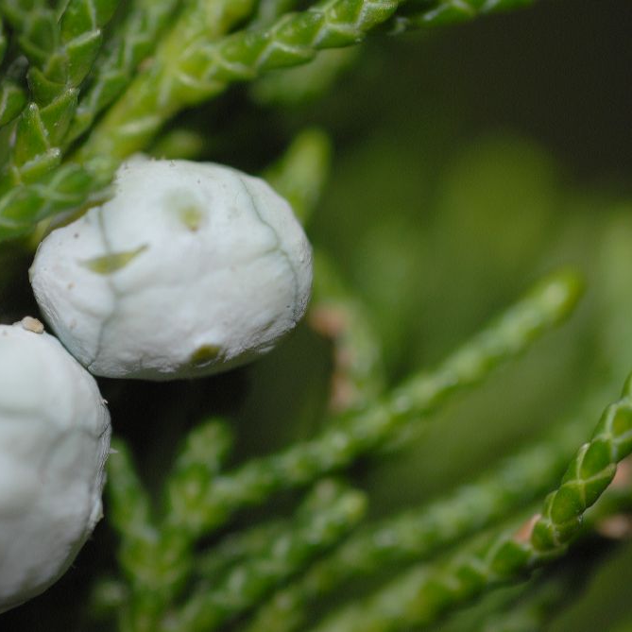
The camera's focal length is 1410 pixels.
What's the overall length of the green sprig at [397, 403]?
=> 0.5 in
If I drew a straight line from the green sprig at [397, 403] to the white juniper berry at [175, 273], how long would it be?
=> 0.4 in
